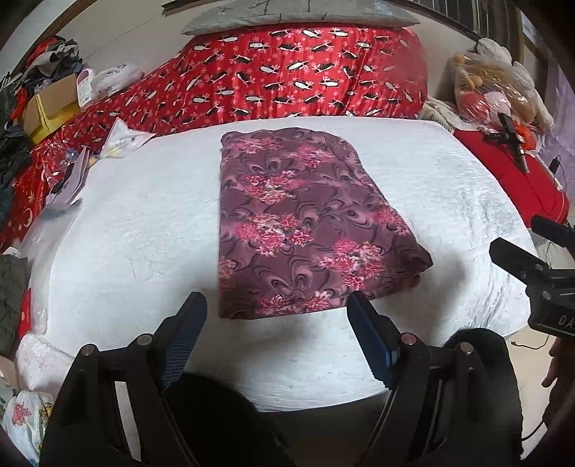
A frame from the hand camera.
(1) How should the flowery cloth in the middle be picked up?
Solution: Pinch a loose edge or corner gently and lift it slowly so it doesn't snag or drag.
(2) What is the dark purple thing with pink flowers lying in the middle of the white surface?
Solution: A folded piece of fabric
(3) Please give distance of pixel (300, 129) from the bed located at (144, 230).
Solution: approx. 11.7 inches
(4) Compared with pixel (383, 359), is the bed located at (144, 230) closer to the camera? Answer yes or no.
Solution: no
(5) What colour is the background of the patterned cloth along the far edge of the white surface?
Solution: Red
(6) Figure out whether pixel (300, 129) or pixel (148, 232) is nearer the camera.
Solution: pixel (148, 232)
